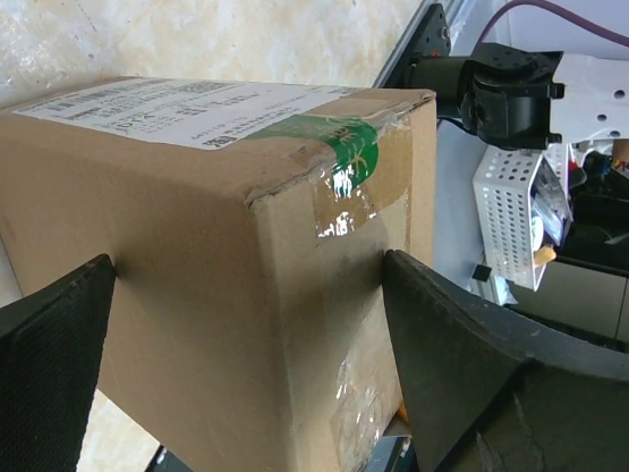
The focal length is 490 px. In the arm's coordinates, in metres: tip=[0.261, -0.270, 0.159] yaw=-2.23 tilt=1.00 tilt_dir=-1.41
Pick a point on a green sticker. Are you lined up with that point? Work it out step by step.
Green sticker: at (342, 132)
Spot straight below the gripper: (249, 263)
Error right in the image ≈ 0.007 m
Error up in the image ≈ 0.041 m
Image right, in the arm's axes = (cos(yaw), sin(yaw)) = (cos(-2.23), sin(-2.23)) = (-0.612, -0.790)
Image up, in the arm's axes = (-sin(yaw), cos(yaw)) = (0.790, -0.612)
Move = error right * image right + error up * image up = 0.007 * (-0.612, -0.790) + 0.041 * (0.790, -0.612) = (0.028, -0.031) m
Goal = tip + move = (0.261, -0.270) + (0.028, -0.031) = (0.289, -0.301) m
Length of the move = sqrt(0.028^2 + (-0.031)^2) = 0.042 m
Lined up (within 0.02 m)? 0.042 >= 0.02, so no
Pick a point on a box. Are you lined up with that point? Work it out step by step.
Box: at (246, 187)
Spot straight below the gripper: (249, 263)
Error right in the image ≈ -0.030 m
Error up in the image ≈ 0.031 m
Image right, in the arm's axes = (cos(yaw), sin(yaw)) = (cos(-2.23), sin(-2.23)) = (-0.612, -0.790)
Image up, in the arm's axes = (-sin(yaw), cos(yaw)) = (0.790, -0.612)
Move = error right * image right + error up * image up = -0.030 * (-0.612, -0.790) + 0.031 * (0.790, -0.612) = (0.043, 0.005) m
Goal = tip + move = (0.261, -0.270) + (0.043, 0.005) = (0.304, -0.265) m
Length of the move = sqrt(0.043^2 + 0.005^2) = 0.043 m
Lined up (within 0.02 m)? 0.043 >= 0.02, so no
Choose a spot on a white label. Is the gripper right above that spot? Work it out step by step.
White label: at (189, 114)
Spot straight below the gripper: (249, 263)
Error right in the image ≈ 0.006 m, ignoring height (the point only appears left of the landing spot because of the viewpoint)
Error up in the image ≈ 0.043 m
Image right, in the arm's axes = (cos(yaw), sin(yaw)) = (cos(-2.23), sin(-2.23)) = (-0.612, -0.790)
Image up, in the arm's axes = (-sin(yaw), cos(yaw)) = (0.790, -0.612)
Move = error right * image right + error up * image up = 0.006 * (-0.612, -0.790) + 0.043 * (0.790, -0.612) = (0.030, -0.031) m
Goal = tip + move = (0.261, -0.270) + (0.030, -0.031) = (0.291, -0.301) m
Length of the move = sqrt(0.030^2 + (-0.031)^2) = 0.043 m
Lined up (within 0.02 m)? 0.043 >= 0.02, so no
